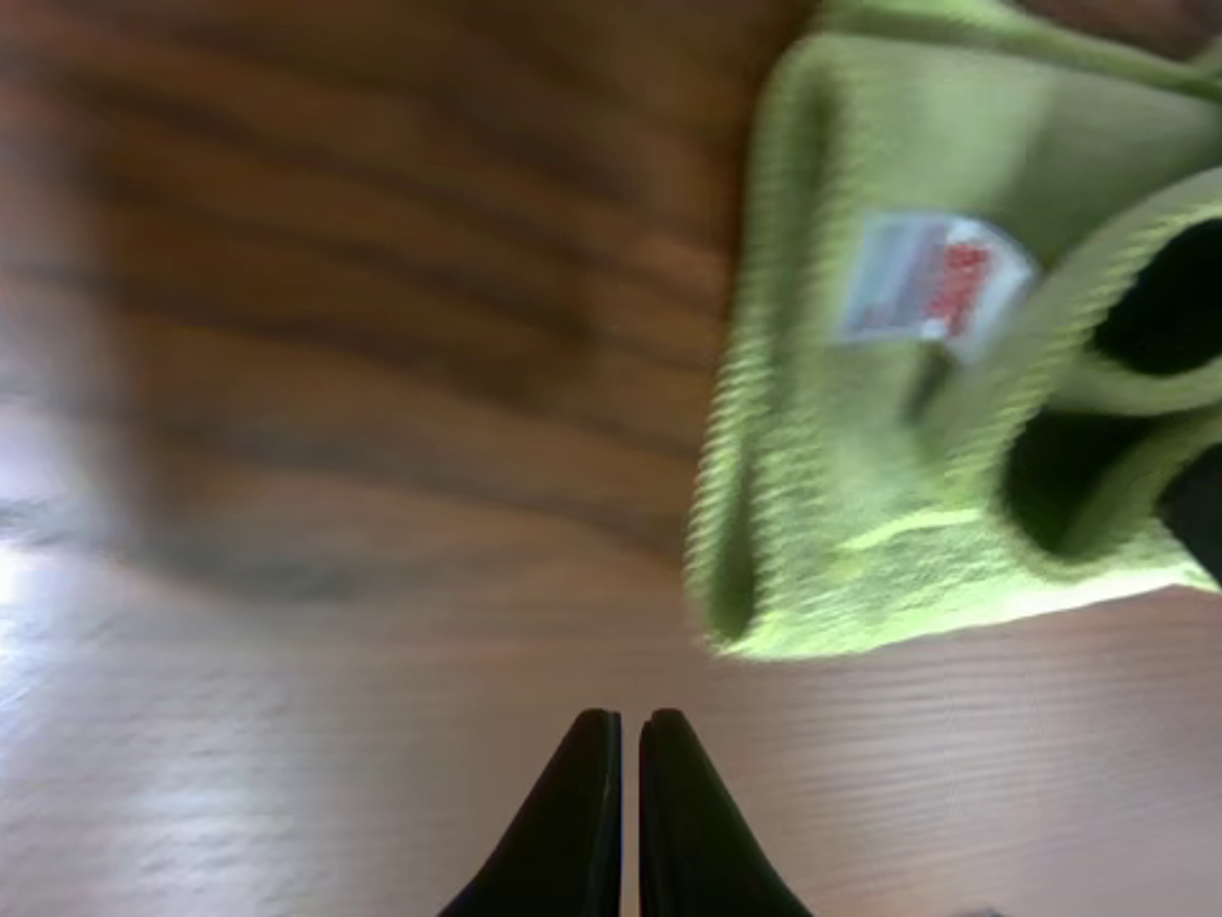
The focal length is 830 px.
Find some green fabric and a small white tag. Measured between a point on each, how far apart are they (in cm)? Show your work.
Green fabric: at (927, 487), depth ≈ 13.9 cm
Small white tag: at (943, 271), depth ≈ 12.4 cm
Offset across the image ≈ 3.3 cm
Depth offset = 13.9 − 12.4 = 1.5 cm
Distance = √(offset across the image² + depth offset²) = √(3.3² + 1.5²) = 3.6 cm
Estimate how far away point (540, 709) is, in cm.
14.6
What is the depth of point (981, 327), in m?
0.129
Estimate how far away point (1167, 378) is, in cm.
12.6
